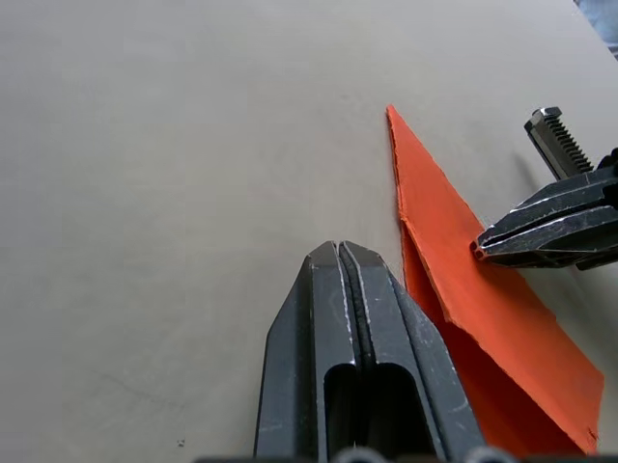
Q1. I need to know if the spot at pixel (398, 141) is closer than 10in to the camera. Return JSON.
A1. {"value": true}

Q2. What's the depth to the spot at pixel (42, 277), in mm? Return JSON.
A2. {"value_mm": 79}

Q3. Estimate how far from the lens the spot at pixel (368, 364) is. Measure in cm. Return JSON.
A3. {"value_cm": 6.1}

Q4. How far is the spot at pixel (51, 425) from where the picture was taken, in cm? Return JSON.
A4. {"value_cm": 7.0}

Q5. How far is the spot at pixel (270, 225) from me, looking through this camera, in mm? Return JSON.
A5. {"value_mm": 110}

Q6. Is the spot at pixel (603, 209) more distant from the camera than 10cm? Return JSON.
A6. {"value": true}

